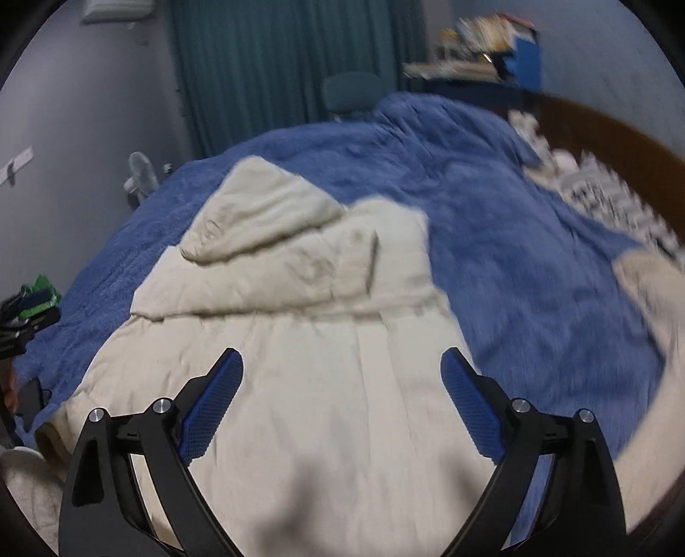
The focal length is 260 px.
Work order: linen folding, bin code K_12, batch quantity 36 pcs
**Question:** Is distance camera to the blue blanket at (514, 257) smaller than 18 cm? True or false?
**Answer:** False.

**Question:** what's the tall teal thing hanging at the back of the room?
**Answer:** A curtain

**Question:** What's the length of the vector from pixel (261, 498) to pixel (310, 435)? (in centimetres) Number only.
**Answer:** 6.9

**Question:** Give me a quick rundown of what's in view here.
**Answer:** It's a bedroom seen from above a bed, with rumpled bedding and a cream garment or cloth laid out and partly folded on top. Two dark gripper fingers with blue pads reach in from the bottom edge. Behind the bed there are closed curtains, a chair back and a pile of items by the right wall.

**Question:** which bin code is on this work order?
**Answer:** K_12

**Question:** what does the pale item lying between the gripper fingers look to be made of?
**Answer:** It looks like soft woven fabric.

